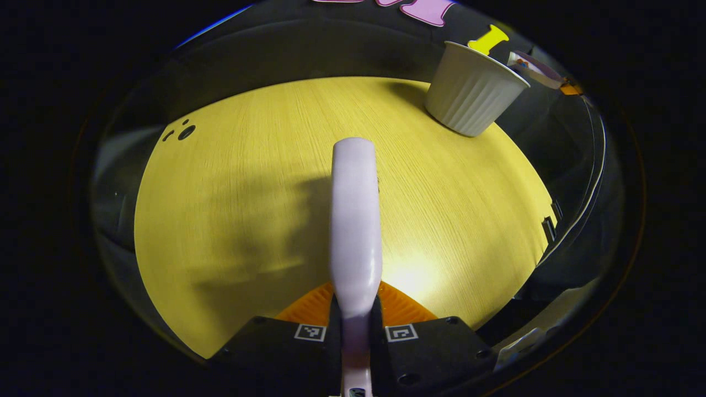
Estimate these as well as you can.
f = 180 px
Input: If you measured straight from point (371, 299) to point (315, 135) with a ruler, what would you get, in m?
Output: 0.259
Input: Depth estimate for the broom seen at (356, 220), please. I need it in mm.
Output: 111
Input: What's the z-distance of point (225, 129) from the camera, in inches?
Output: 9.5
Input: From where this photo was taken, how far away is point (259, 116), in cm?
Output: 26.4
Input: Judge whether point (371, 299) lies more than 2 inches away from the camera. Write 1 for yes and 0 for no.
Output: 1
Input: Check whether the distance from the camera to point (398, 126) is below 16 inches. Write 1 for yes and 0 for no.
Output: 1
